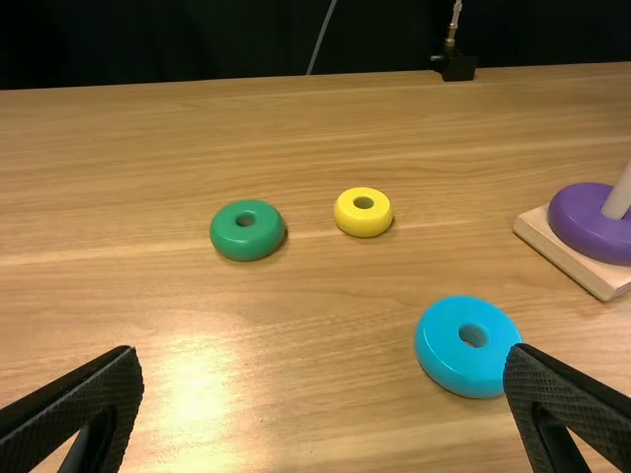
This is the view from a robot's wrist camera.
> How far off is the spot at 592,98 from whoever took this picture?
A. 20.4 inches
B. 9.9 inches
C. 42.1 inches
A
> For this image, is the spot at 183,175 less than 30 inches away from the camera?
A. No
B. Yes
B
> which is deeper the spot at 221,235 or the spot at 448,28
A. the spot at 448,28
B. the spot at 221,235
A
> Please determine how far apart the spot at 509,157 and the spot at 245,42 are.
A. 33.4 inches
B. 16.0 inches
B
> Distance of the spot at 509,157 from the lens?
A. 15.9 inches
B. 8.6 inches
A
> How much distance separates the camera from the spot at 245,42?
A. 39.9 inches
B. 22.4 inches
B
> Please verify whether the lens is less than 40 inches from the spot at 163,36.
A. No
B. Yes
B
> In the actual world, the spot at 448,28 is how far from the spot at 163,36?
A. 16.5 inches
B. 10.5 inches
A
